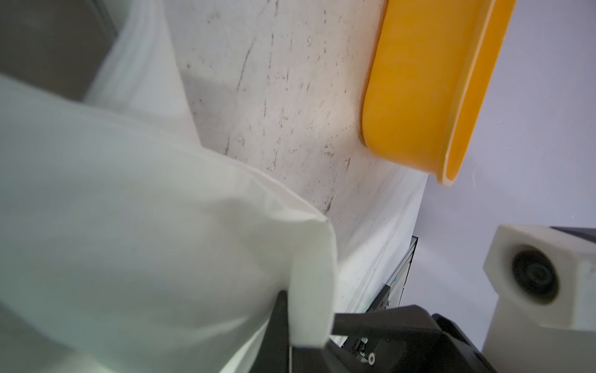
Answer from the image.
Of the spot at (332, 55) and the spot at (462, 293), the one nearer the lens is the spot at (332, 55).
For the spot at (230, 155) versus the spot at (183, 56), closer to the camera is the spot at (183, 56).
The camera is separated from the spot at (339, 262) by 8.7 inches.
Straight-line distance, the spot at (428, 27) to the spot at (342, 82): 2.3 inches.
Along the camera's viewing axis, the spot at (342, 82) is 5.6 inches out.
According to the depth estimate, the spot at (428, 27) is 5.2 inches from the camera.
